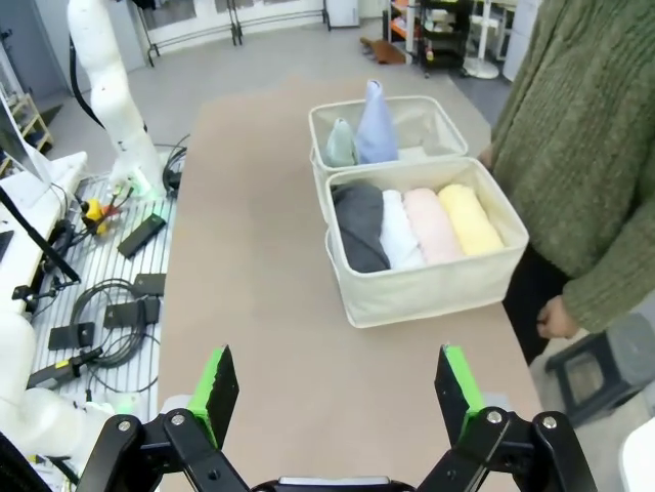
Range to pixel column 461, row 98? roughly 260.8 cm
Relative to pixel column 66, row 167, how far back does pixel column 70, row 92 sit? roughly 243.9 cm
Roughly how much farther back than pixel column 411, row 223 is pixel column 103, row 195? roughly 43.0 cm
